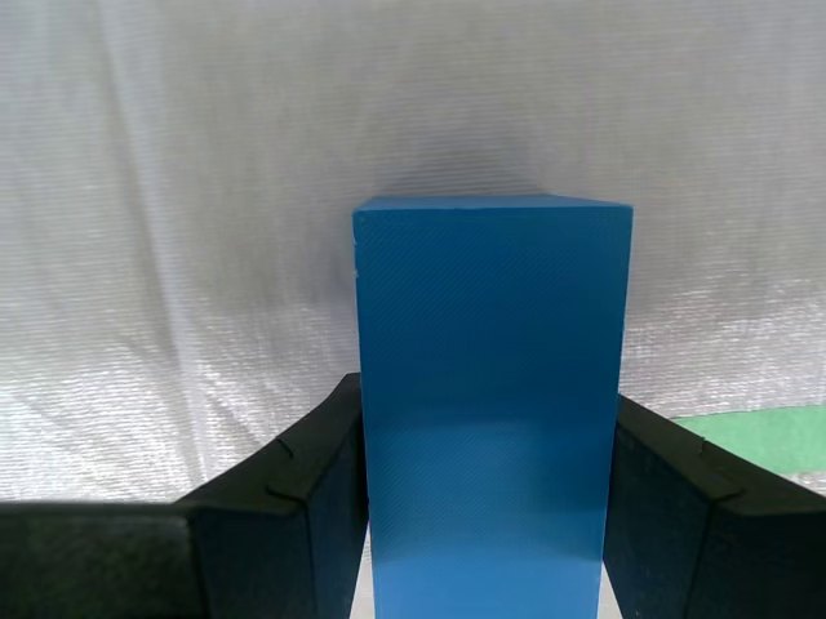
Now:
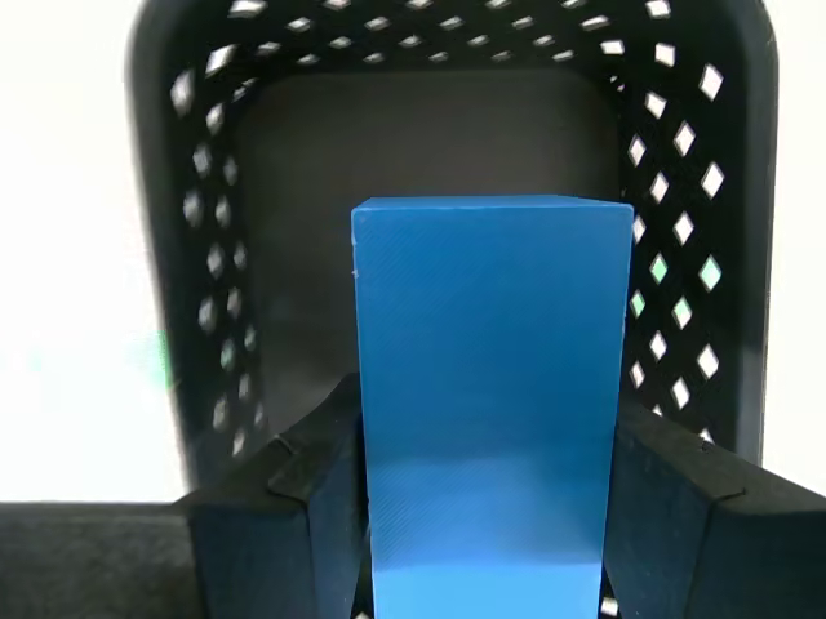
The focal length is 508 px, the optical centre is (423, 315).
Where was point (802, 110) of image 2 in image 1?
out of view
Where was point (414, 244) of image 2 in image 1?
moved
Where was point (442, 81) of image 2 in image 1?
out of view
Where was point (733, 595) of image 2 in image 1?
on the gripper
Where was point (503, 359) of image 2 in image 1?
moved
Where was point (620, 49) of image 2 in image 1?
out of view
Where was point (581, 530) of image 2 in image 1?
moved
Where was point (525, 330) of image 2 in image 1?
moved
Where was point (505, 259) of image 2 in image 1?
moved
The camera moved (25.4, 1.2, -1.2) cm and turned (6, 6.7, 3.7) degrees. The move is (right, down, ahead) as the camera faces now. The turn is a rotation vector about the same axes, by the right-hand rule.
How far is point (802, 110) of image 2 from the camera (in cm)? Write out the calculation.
Match in image 1: out of view, so can't triangulate
Estimated depth ≈ 17.7 cm
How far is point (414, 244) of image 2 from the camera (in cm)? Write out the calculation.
Match in image 1: it moved, so can't triangulate
Estimated depth ≈ 7.2 cm
